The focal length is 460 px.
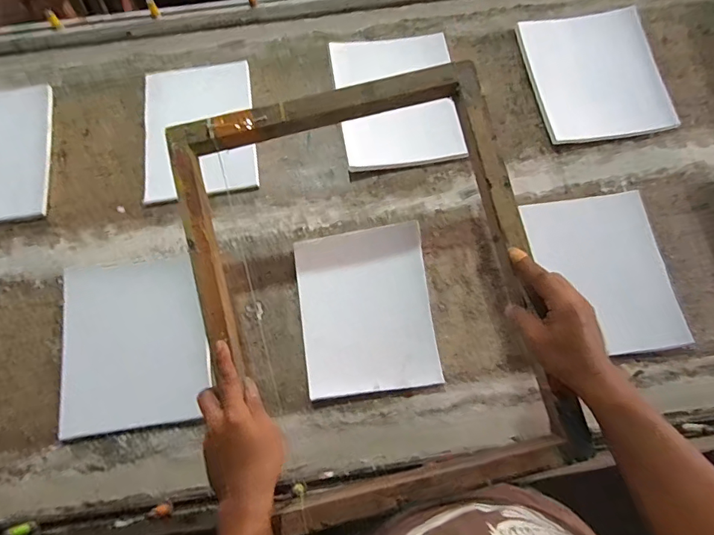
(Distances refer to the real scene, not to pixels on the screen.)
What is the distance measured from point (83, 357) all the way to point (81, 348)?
1.4 cm

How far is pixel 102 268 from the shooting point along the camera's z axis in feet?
2.463

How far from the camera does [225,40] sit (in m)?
0.893

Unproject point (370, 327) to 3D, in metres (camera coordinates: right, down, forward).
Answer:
(0.021, 0.095, 0.733)

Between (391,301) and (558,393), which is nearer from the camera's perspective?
(558,393)

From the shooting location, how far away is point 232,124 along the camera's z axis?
1.874ft

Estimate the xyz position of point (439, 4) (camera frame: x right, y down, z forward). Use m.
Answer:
(0.163, -0.518, 0.917)

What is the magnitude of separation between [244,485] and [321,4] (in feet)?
2.770

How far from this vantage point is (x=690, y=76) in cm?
85.0

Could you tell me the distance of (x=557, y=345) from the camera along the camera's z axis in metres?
0.517

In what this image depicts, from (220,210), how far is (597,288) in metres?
0.661

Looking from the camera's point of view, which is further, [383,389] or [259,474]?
[383,389]

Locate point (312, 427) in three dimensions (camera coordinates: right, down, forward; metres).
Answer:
(-0.066, 0.240, 0.687)

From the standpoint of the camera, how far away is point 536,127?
83.7cm

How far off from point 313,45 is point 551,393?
74.2cm

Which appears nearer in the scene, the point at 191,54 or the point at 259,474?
the point at 259,474

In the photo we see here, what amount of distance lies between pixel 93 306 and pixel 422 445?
1.820 ft

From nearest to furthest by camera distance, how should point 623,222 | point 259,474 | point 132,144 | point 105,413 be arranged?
point 259,474, point 105,413, point 623,222, point 132,144

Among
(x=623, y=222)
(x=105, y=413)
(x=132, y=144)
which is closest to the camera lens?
(x=105, y=413)

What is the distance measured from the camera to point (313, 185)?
817 millimetres

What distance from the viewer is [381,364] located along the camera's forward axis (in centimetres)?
72.1

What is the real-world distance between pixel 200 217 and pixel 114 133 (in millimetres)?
434

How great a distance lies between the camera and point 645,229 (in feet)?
2.466
